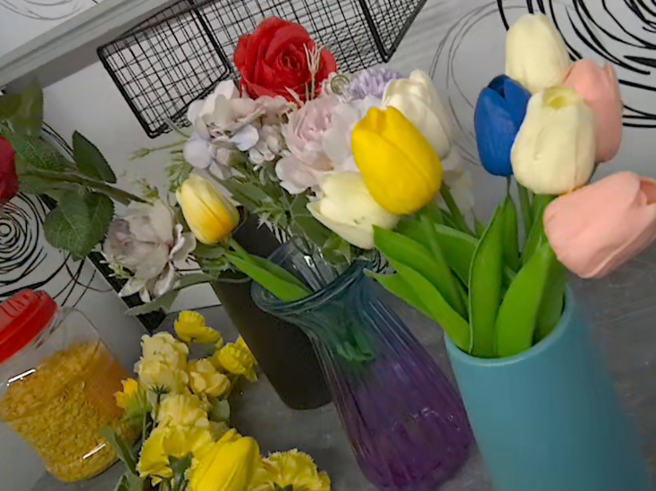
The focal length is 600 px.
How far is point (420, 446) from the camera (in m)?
0.488
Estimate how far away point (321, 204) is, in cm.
28.7
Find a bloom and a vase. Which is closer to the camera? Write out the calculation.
Bloom: pixel (555, 137), depth ~ 23.8 cm
Vase: pixel (555, 431), depth ~ 30.8 cm
Depths: 23.8 < 30.8
Closer: bloom
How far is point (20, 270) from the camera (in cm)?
87.2
